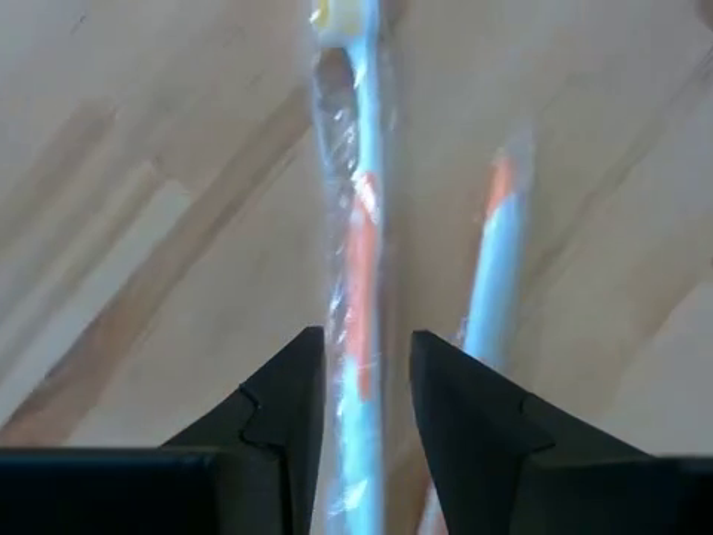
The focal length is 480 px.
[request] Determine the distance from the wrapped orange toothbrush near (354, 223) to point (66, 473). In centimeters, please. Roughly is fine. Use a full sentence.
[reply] The direct distance between the wrapped orange toothbrush near (354, 223) and point (66, 473) works out to 12 centimeters.
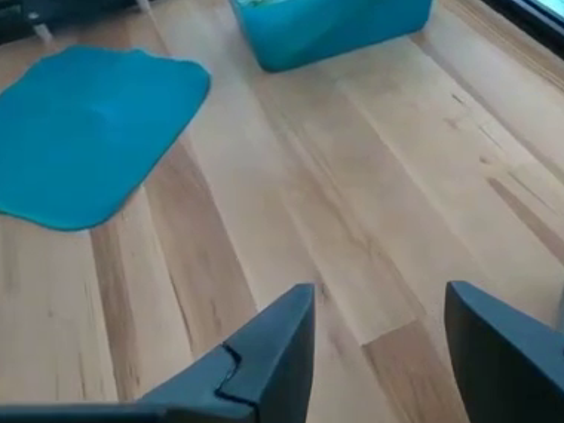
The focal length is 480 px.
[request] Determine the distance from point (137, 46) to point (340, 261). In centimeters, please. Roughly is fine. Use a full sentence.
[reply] The direct distance between point (137, 46) and point (340, 261) works out to 33 centimeters.
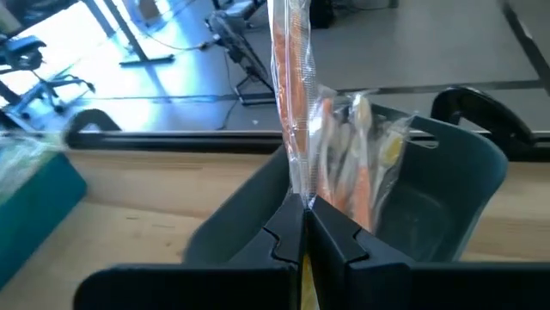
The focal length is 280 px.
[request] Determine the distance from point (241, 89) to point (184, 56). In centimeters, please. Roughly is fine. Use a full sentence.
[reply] The direct distance between point (241, 89) and point (184, 56) works out to 116 centimeters.
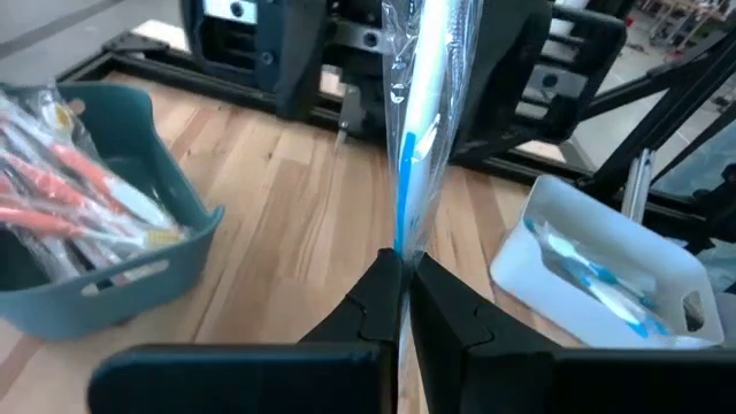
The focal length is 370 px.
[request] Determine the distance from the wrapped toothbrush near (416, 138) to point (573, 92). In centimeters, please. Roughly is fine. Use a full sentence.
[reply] The direct distance between the wrapped toothbrush near (416, 138) and point (573, 92) works out to 12 centimeters.
